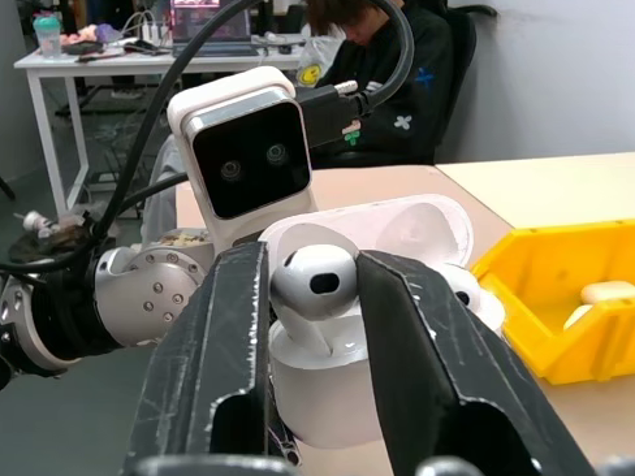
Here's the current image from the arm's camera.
### Looking at this photo, what's the depth of pixel <325, 126>?
211 millimeters

### Pixel <279, 164> vs the earbud at <314, 281>: is the first one nearer the camera? True or false?
false

### Estimate how far pixel <54, 372> lies from the earbud at <314, 281> in the physical scene.
250 millimeters

### What's the as-the-crow-flies distance from pixel <331, 229> to pixel <325, 126>?
73 millimeters

### Say the depth of pixel <318, 359>.
123 millimeters

### Which one is more distant from the lens: pixel <54, 372> or pixel <284, 142>?
pixel <54, 372>

### is pixel <181, 107> more distant from the lens than pixel <331, 229>
True or false?
true

### How far is it from pixel <318, 359> over to pixel <279, 164>?
87 millimeters

